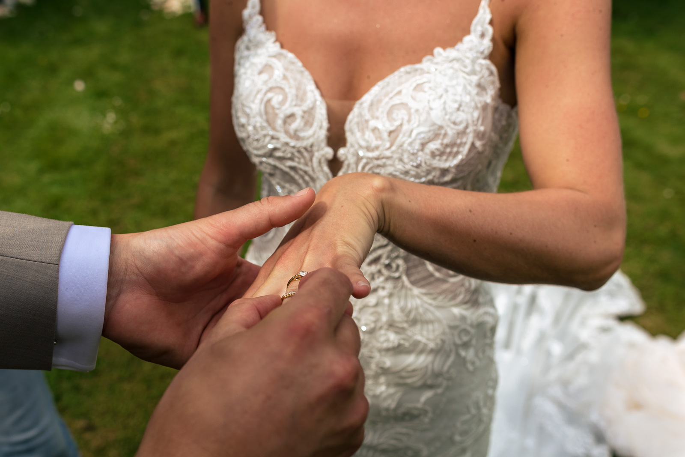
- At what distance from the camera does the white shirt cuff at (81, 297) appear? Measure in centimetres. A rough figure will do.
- roughly 45 cm
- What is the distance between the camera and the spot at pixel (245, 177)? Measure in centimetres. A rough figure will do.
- roughly 62 cm
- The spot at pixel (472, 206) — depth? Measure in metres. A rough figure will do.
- roughly 0.43 m
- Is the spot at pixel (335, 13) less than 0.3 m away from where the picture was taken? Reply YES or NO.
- NO
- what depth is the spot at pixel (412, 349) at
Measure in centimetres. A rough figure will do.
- roughly 53 cm
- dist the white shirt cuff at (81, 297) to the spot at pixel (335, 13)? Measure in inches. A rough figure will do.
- roughly 10 in
